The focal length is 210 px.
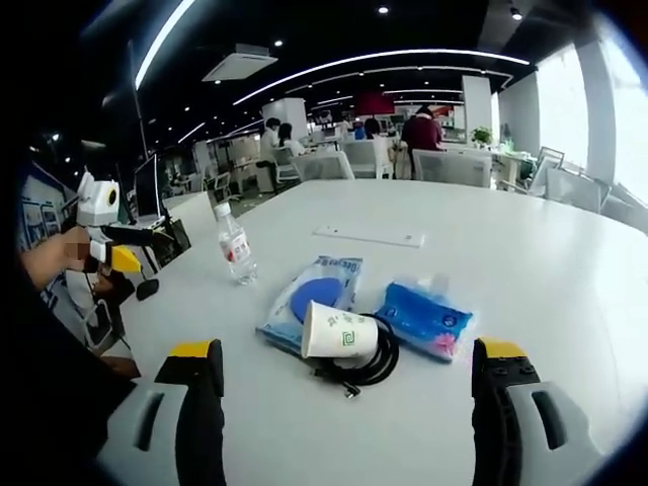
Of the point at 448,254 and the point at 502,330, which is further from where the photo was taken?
the point at 448,254

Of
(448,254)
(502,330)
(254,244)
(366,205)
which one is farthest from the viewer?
(366,205)

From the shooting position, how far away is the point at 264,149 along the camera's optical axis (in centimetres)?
349.8

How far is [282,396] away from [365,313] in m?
0.194

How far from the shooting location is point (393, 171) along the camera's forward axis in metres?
2.904

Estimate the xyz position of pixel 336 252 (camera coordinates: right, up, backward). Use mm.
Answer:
(-13, -14, -538)

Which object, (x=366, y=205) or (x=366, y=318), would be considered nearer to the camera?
(x=366, y=318)

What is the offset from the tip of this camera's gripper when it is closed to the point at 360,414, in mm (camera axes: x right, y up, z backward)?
(13, -157, -81)

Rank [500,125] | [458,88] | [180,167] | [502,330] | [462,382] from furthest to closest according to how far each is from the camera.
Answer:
1. [180,167]
2. [458,88]
3. [500,125]
4. [502,330]
5. [462,382]

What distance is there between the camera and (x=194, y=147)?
461.7cm

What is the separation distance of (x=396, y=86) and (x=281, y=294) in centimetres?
634.6

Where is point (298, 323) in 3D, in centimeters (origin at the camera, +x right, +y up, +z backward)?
(-7.5, -13.1, -34.6)

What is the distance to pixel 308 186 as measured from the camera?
1.181m

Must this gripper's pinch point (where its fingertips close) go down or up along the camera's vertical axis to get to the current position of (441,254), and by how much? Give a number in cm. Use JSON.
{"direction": "up", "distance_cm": 3.7}

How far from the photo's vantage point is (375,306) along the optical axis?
368mm

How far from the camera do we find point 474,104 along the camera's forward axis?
3440 mm

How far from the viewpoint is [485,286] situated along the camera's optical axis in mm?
361

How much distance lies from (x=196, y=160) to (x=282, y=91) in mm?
3115

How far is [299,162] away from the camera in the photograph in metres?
1.359

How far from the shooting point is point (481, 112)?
344.3 centimetres

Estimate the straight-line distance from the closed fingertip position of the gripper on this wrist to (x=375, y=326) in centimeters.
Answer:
15.6

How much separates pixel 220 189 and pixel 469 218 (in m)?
5.170

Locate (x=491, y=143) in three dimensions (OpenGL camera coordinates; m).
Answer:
(2.637, 1.829, -2.761)

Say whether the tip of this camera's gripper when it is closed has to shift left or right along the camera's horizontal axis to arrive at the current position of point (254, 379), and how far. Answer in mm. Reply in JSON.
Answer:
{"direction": "left", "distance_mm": 144}

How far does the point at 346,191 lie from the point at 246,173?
4.529 metres

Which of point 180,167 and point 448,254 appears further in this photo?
point 180,167

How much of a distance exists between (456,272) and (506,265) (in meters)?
0.147
